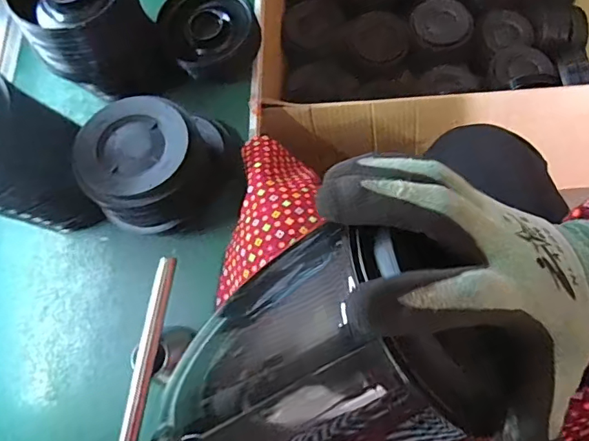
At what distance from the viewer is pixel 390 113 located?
0.660 meters

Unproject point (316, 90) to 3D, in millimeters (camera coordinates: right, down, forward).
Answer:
(48, -260, 932)

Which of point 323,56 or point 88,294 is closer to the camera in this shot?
point 88,294

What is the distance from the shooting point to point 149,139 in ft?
1.700

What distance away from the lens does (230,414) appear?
325mm

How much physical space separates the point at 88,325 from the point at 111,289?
0.044 metres

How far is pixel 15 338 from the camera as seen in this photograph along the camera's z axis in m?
0.624

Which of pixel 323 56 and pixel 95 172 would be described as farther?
pixel 323 56

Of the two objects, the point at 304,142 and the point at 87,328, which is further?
the point at 304,142

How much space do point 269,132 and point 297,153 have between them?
0.177 ft

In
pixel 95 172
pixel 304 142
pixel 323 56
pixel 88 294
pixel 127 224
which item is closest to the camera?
pixel 95 172

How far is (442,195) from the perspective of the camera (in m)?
0.208

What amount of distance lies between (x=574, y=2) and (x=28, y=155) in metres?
0.983

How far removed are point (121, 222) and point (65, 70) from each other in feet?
0.645

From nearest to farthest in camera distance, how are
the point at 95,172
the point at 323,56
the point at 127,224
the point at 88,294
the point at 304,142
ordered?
1. the point at 95,172
2. the point at 127,224
3. the point at 88,294
4. the point at 304,142
5. the point at 323,56

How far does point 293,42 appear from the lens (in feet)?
3.032

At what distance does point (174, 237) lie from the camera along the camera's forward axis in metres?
0.615

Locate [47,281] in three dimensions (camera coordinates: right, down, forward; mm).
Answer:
(-285, 65, 633)

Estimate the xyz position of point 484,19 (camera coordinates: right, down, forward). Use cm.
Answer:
(39.2, -41.7, 91.4)

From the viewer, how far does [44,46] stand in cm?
56.5

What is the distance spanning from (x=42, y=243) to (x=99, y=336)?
134 millimetres

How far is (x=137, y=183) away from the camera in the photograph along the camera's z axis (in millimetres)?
499

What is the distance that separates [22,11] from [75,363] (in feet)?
1.283
